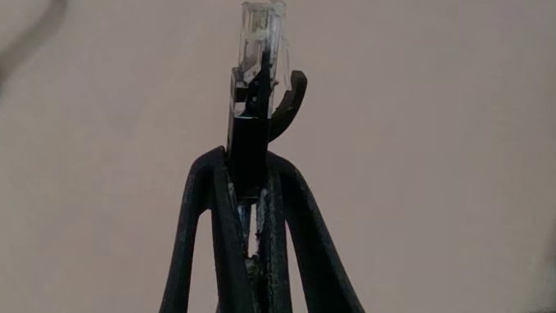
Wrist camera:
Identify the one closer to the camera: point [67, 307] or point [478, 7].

Point [67, 307].

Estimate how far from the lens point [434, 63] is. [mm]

379 millimeters.

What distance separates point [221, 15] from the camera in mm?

360 millimeters.

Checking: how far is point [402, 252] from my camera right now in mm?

338 millimeters.

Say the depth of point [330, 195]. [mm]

339 millimeters.

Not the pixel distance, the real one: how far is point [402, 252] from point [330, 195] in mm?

55 millimeters.

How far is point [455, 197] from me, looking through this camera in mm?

354 millimeters.

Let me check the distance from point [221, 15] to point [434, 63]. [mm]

144 millimeters.

